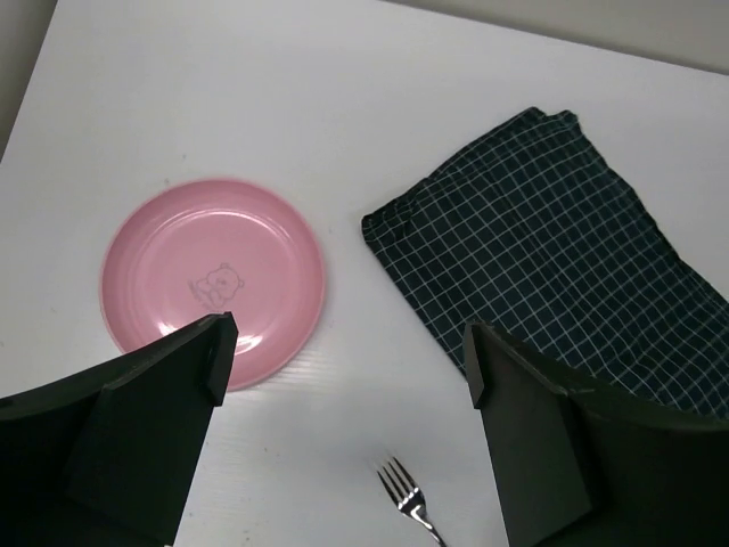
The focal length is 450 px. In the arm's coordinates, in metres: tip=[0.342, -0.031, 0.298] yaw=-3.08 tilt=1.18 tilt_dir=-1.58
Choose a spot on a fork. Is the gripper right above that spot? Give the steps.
Fork: pixel (402, 484)
Spot straight below the gripper: (307, 382)
Offset right in the picture: about 0.090 m
Offset up in the picture: about -0.090 m
Picture right, in the arm's axes = (cos(yaw), sin(yaw)) = (cos(-3.08), sin(-3.08)) = (-0.998, -0.062)
Picture up, in the arm's axes = (-sin(yaw), cos(yaw)) = (0.062, -0.998)
Move = offset right * picture right + offset up * picture up = 0.090 * (-0.998, -0.062) + (-0.090) * (0.062, -0.998) = (-0.095, 0.084) m
New position = tip + move = (0.342, -0.031) + (-0.095, 0.084) = (0.247, 0.053) m
Distance to move = sqrt((-0.095)^2 + 0.084^2) = 0.127 m
Lined up (within 0.02 m)? 0.127 >= 0.02, so no
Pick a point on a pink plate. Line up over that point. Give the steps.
Pink plate: pixel (213, 279)
Spot straight below the gripper: (307, 382)
Offset right in the picture: about -0.094 m
Offset up in the picture: about 0.094 m
Picture right, in the arm's axes = (cos(yaw), sin(yaw)) = (cos(-3.08), sin(-3.08)) = (-0.998, -0.062)
Picture up, in the arm's axes = (-sin(yaw), cos(yaw)) = (0.062, -0.998)
Move = offset right * picture right + offset up * picture up = -0.094 * (-0.998, -0.062) + 0.094 * (0.062, -0.998) = (0.100, -0.088) m
New position = tip + move = (0.342, -0.031) + (0.100, -0.088) = (0.442, -0.119) m
Distance to move = sqrt(0.100^2 + (-0.088)^2) = 0.133 m
Lined up already (within 0.02 m)? 0.133 >= 0.02, so no
